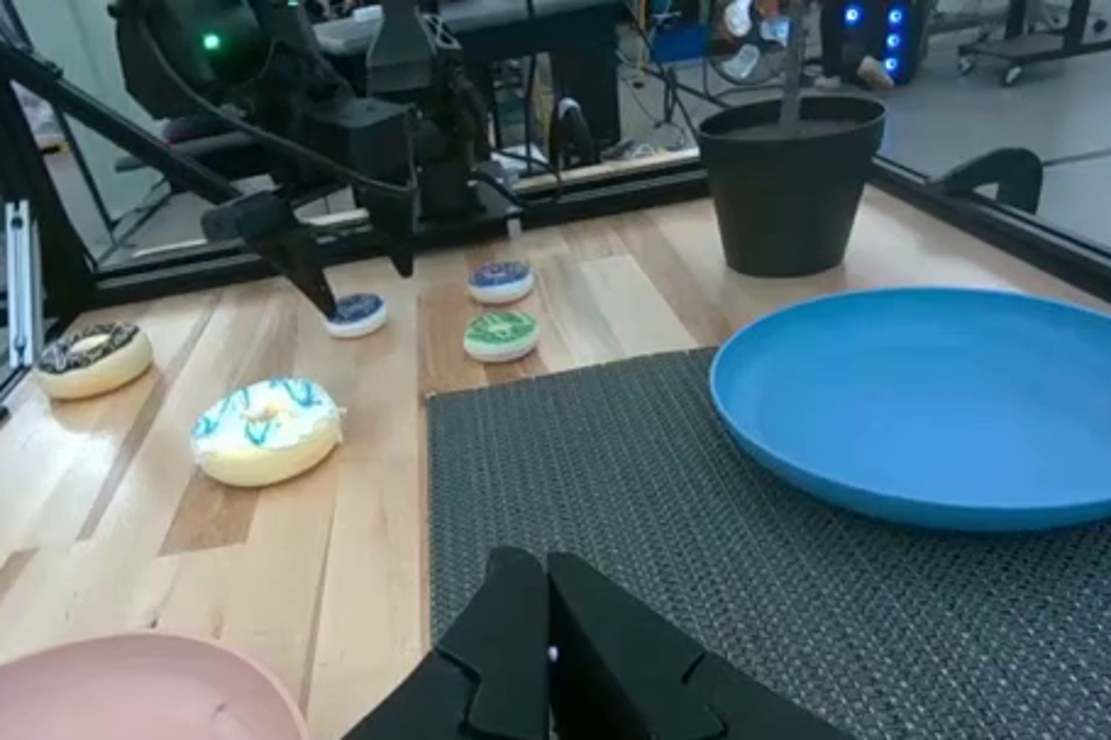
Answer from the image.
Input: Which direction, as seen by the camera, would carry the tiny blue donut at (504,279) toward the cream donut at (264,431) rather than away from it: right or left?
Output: left
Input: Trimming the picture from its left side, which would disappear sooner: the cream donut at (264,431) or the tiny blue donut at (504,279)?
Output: the cream donut
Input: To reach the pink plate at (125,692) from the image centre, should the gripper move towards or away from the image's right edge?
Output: away from
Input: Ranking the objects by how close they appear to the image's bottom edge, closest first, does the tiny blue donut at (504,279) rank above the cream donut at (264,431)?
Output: no
